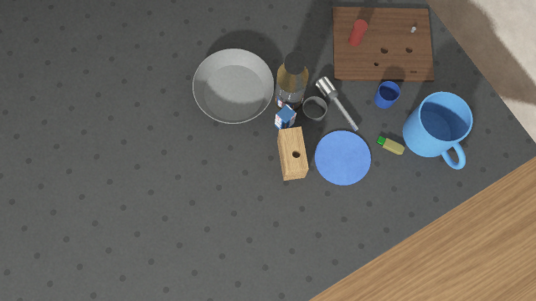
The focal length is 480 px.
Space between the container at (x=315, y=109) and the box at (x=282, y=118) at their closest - 2 cm
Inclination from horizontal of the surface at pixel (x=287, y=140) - 0 deg
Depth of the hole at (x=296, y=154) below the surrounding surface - 2 cm
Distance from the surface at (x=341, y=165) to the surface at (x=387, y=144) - 8 cm
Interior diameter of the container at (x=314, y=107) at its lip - 4 cm
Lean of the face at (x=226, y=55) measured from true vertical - 24 deg
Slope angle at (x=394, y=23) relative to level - 0 deg
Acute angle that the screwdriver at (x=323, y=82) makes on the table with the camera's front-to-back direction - 38 deg
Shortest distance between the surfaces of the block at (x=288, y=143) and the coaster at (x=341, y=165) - 2 cm
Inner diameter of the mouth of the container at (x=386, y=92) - 3 cm
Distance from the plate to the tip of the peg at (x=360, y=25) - 5 cm
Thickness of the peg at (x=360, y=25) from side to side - 2 cm
